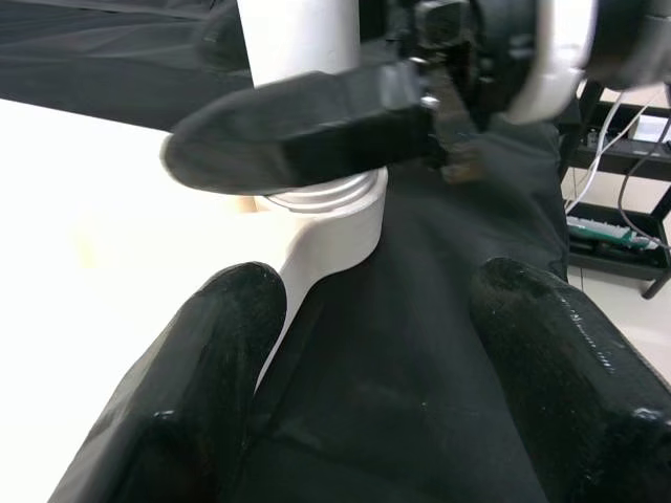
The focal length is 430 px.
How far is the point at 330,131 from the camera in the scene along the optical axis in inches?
3.75

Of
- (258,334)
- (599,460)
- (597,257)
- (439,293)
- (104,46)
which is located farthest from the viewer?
(597,257)

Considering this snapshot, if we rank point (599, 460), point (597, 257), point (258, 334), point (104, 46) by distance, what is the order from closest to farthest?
point (599, 460)
point (258, 334)
point (104, 46)
point (597, 257)

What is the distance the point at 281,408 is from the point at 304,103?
131 millimetres

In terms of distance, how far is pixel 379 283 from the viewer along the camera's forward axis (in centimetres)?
22.2

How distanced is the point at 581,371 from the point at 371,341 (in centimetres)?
14.2

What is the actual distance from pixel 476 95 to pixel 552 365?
74 mm

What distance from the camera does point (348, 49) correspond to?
135mm

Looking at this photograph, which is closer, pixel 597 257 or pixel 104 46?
pixel 104 46

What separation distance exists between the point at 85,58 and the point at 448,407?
0.461 metres

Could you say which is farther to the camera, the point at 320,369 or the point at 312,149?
the point at 320,369

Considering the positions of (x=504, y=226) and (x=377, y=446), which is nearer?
(x=377, y=446)

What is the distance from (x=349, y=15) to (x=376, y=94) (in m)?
0.046

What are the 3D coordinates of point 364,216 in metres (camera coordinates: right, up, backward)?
(0.012, 0.015, -0.195)

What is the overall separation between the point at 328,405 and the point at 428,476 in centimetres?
4.8

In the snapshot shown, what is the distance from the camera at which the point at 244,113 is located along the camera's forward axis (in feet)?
0.326

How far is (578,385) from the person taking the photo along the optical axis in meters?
0.061

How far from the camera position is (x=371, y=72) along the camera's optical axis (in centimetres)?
9.8

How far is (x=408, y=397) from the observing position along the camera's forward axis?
18.1 centimetres

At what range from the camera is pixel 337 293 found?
8.56 inches

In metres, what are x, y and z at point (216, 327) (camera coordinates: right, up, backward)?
(-0.020, -0.013, -0.070)

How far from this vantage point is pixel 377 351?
197mm

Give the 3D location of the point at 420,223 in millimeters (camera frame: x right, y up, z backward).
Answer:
(48, 15, -247)
